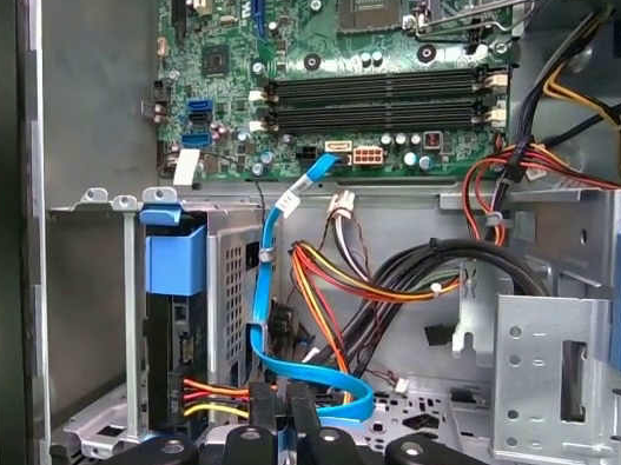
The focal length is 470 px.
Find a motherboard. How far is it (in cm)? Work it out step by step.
Position in the image: (358, 48)
Edge pixels: (159, 58), (508, 58)
Size in pixels = 508 - 159 = 349 px
True size ≈ 24.1 cm
Distance = focal length · true size / size in pixels = 470 · 24.1 / 349 = 32.5 cm
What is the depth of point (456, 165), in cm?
29.9
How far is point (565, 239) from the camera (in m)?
0.197
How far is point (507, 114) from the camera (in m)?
0.286
